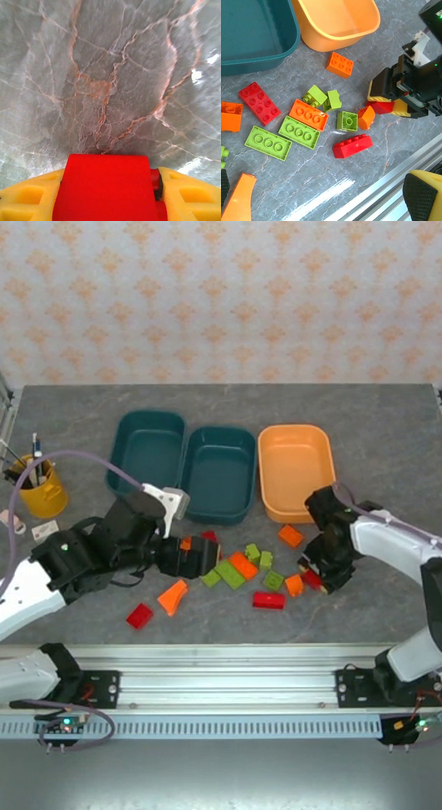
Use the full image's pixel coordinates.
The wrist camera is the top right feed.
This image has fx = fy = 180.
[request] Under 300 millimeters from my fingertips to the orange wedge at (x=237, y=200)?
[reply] Yep
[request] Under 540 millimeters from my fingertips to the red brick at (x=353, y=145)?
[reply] Yep
